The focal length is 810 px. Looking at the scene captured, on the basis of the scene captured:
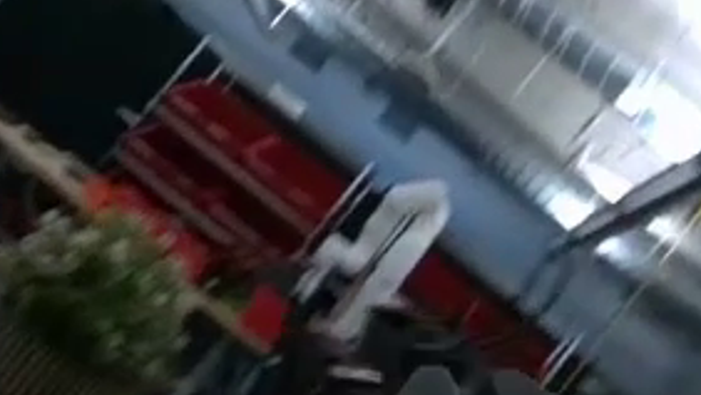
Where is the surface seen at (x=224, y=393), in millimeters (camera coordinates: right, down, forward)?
(-471, 745, 3029)

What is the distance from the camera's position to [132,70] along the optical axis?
3.480 metres

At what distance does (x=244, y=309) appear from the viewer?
2815mm

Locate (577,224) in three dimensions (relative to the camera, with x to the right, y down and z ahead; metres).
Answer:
(1.226, 0.149, 4.265)

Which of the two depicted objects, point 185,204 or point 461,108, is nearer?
point 185,204

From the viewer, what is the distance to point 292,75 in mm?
4598

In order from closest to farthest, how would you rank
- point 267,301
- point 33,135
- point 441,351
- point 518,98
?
point 441,351 → point 267,301 → point 33,135 → point 518,98

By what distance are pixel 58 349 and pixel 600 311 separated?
406.4 centimetres

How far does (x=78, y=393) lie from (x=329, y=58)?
4.094 meters

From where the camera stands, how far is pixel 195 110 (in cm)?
355.5

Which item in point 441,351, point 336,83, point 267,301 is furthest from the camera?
point 336,83

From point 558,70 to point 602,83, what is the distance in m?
0.460

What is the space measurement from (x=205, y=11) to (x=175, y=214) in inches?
63.14

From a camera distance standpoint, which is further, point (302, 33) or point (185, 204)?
point (302, 33)

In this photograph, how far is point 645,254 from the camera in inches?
169.63

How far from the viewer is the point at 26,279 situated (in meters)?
0.626

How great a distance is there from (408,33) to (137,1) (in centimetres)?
144.5

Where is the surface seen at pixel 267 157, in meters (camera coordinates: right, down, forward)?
(-0.356, -0.167, 3.587)

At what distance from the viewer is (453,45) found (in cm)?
425.4

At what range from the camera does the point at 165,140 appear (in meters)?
3.518

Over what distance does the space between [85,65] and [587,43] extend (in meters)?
2.129

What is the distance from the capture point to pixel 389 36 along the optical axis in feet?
14.625
